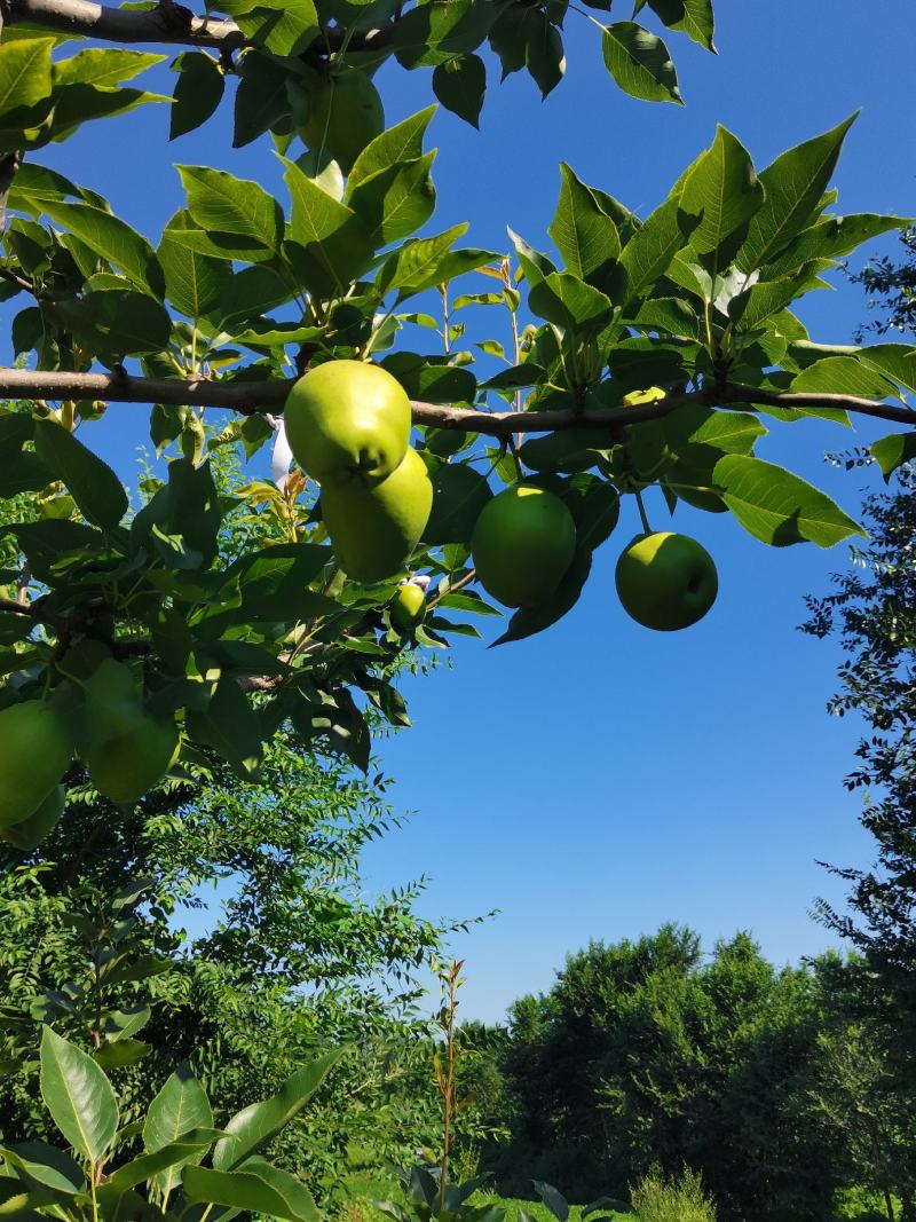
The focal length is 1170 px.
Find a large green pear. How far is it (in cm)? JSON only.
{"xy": [379, 520], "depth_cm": 54.9}
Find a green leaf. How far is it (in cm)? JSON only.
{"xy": [790, 196], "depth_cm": 58.2}
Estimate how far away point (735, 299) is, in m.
0.597
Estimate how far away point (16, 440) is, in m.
0.650
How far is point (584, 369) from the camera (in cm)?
63.3
